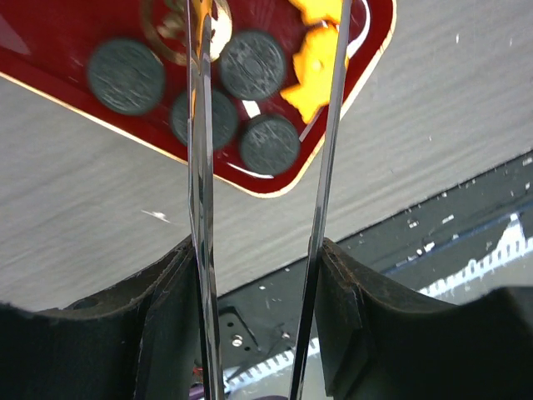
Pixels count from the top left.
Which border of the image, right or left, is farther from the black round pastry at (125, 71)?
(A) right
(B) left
(A)
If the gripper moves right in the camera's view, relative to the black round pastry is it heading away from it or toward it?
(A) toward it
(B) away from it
(B)
